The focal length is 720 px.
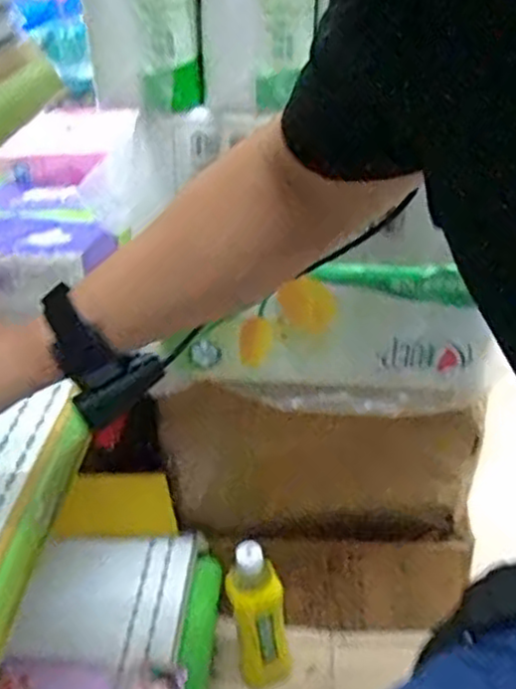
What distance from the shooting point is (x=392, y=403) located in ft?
2.42

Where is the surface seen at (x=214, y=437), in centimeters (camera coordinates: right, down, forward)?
(-5.2, 11.1, 85.5)

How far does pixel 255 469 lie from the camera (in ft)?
2.90

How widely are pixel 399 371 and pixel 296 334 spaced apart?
0.11 metres

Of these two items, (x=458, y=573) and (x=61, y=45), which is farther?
(x=61, y=45)

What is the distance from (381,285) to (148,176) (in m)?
0.23

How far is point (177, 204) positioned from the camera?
0.48m

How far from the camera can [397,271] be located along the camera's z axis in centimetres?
66.2

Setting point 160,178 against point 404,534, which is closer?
point 160,178

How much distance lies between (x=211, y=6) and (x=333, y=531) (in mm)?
631

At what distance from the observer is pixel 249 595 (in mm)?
813

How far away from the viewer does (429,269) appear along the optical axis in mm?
660

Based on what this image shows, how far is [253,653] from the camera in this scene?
922 mm

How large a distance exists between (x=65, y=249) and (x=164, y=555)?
39.3 centimetres

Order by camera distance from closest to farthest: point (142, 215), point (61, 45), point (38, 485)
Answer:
1. point (38, 485)
2. point (142, 215)
3. point (61, 45)

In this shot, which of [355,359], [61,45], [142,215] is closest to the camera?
[142,215]

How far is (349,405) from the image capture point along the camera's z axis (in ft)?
2.45

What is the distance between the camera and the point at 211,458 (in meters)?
0.87

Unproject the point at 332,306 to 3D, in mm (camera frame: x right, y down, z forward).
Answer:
(71, -36, 684)

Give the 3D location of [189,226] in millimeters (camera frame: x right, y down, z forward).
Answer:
(-44, -77, 471)

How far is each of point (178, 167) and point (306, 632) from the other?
2.117ft

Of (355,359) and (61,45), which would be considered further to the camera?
(61,45)

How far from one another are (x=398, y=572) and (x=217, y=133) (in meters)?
0.60
